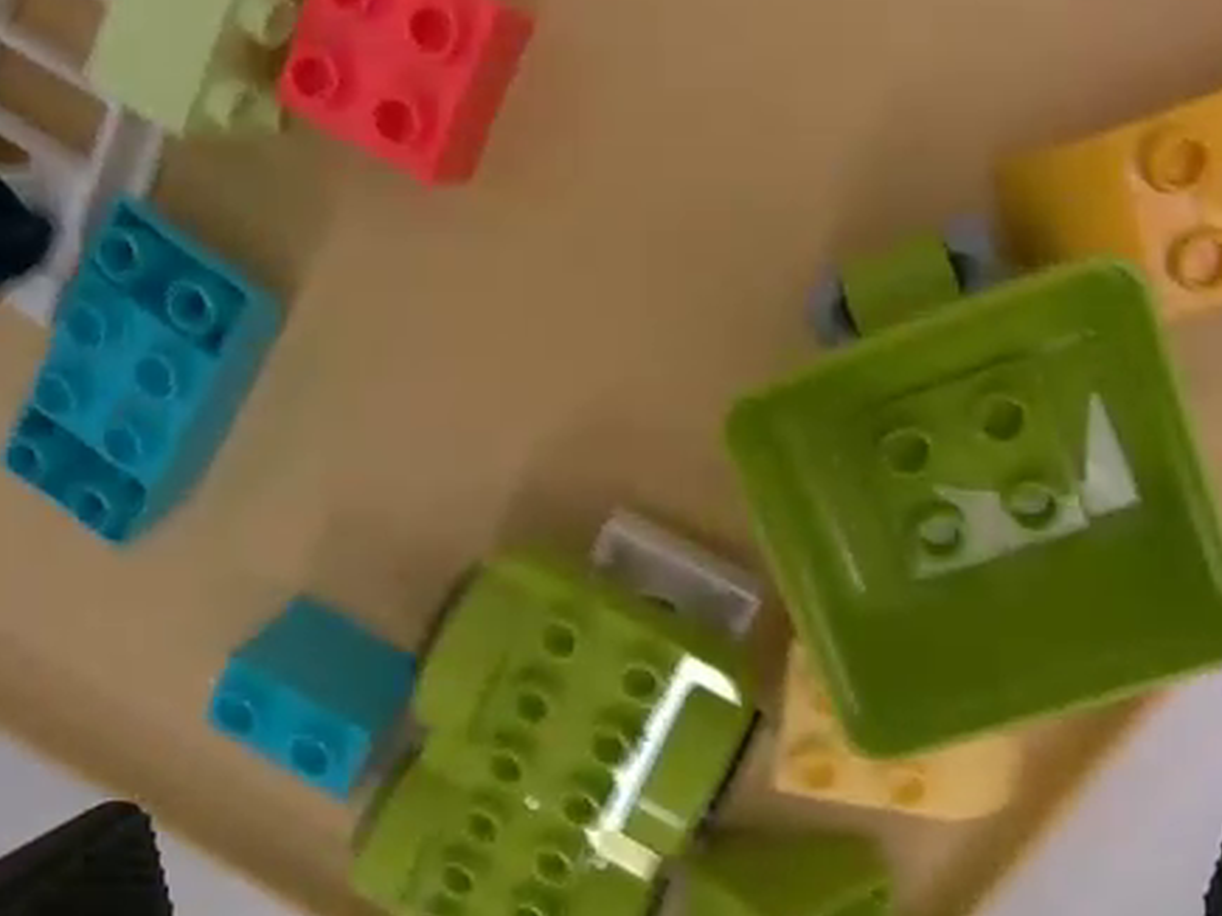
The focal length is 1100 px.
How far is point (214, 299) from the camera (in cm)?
20.6
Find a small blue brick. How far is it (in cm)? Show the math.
Location: (310, 692)
Edges: (242, 649), (392, 738)
Span in the image = √((392 − 242)² + (738 − 649)²) = 174 px
True span ≈ 3.5 cm
Distance from the camera = focal length × true span ÷ span in the image = 1100 × 3.5 ÷ 174 = 22.1 cm
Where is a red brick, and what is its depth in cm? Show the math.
Location: (411, 60)
Edges: (301, 17), (500, 102)
Span in the image = √((500 − 301)² + (102 − 17)²) = 216 px
True span ≈ 3.6 cm
Distance from the camera = focal length × true span ÷ span in the image = 1100 × 3.6 ÷ 216 = 18.3 cm
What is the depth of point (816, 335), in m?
0.208
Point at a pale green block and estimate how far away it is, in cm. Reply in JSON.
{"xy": [184, 12], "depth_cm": 18.0}
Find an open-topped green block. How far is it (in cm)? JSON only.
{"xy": [984, 524], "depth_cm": 18.2}
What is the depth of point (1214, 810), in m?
0.222
